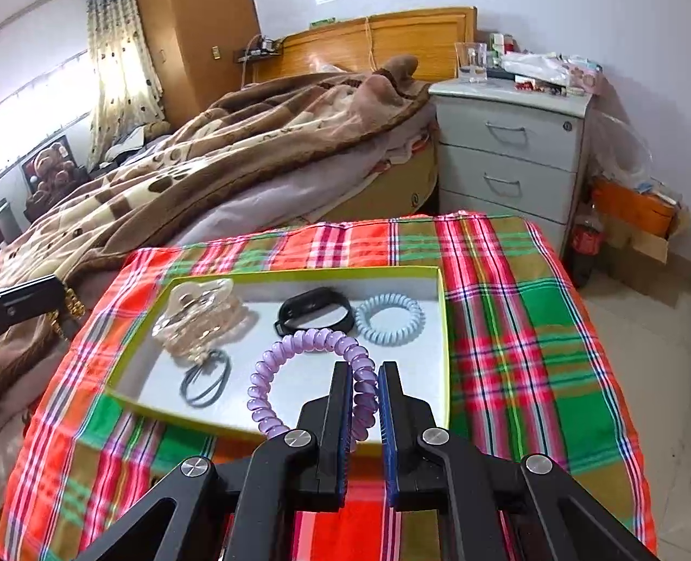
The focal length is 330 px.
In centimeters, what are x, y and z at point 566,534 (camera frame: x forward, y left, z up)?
(3.9, -4.2, -4.8)

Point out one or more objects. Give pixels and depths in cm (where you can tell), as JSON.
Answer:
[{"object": "grey hair tie", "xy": [205, 384]}, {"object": "black band", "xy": [314, 305]}, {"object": "pale blue coil tie", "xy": [390, 320]}, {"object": "yellow-rimmed white tray", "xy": [441, 305], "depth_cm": 24.9}, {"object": "purple coil hair tie", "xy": [299, 359]}, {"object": "plaid-covered table", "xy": [517, 337], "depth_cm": 23.5}]

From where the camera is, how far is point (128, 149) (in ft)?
6.129

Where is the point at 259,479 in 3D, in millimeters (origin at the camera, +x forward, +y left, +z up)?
(62, 19, -43)

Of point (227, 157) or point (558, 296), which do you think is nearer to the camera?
point (558, 296)

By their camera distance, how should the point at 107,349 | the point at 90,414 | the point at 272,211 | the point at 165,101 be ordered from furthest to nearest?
the point at 165,101 > the point at 272,211 > the point at 107,349 > the point at 90,414

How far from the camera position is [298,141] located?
688mm

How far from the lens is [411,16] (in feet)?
3.185

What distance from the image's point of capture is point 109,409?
24.8cm

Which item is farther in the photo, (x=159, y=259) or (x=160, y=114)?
(x=160, y=114)

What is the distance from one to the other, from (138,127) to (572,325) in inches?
108.80

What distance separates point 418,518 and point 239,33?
2.334 metres

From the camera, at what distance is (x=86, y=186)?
121.0 centimetres

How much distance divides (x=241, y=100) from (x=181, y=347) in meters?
1.352

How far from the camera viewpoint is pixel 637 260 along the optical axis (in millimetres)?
749

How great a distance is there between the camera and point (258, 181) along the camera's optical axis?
62.2 cm

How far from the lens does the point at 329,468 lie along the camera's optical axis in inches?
2.72

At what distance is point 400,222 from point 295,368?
0.692 feet
